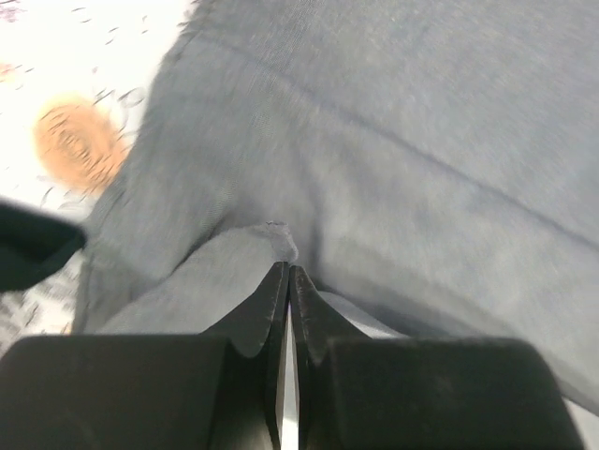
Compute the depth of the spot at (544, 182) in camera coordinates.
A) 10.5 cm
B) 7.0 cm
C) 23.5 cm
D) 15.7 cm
D
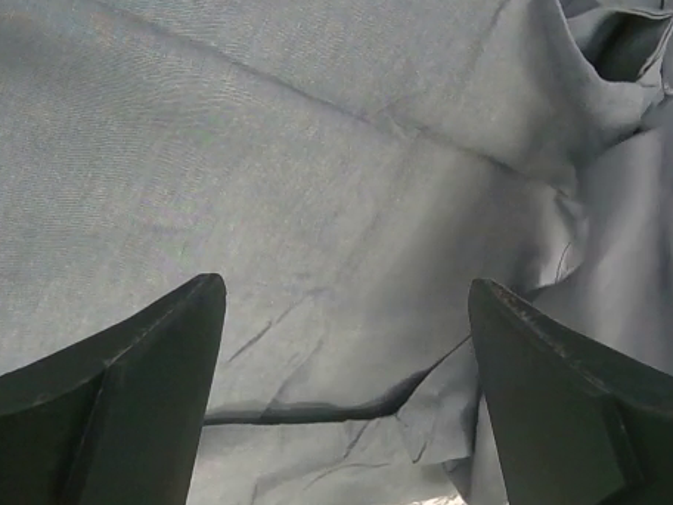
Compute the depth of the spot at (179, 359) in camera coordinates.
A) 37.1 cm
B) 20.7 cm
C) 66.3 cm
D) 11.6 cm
D
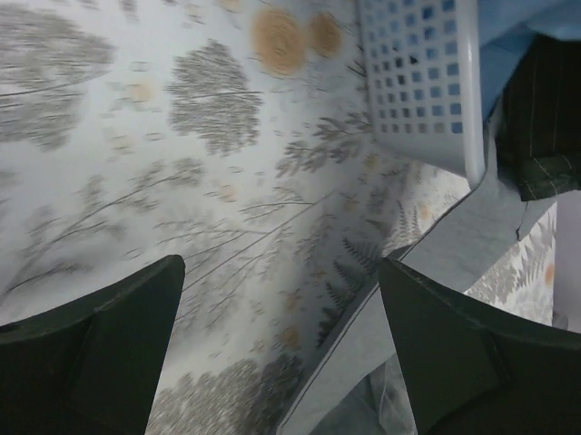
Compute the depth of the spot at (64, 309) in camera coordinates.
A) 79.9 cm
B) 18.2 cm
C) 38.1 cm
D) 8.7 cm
D
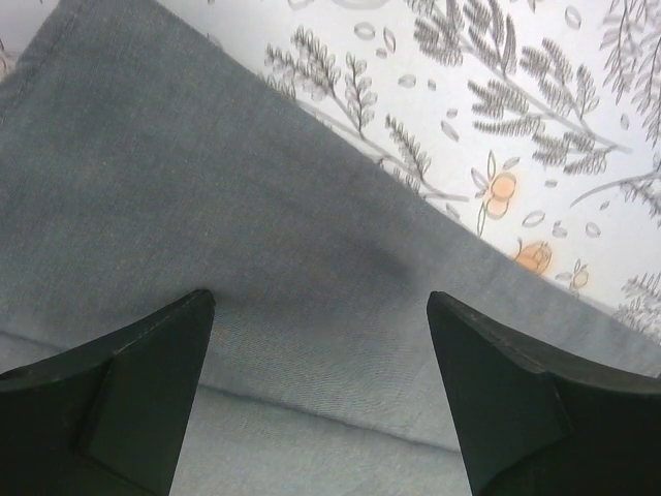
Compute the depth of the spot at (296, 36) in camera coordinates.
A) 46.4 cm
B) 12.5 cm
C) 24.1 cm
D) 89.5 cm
B
